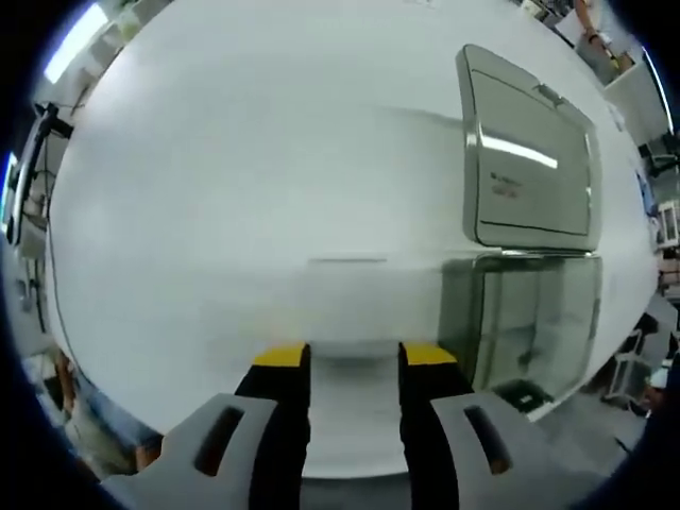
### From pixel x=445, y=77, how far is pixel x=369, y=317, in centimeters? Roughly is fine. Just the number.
22

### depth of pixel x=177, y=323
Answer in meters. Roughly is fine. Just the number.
0.12

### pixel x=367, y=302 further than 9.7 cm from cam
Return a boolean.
true

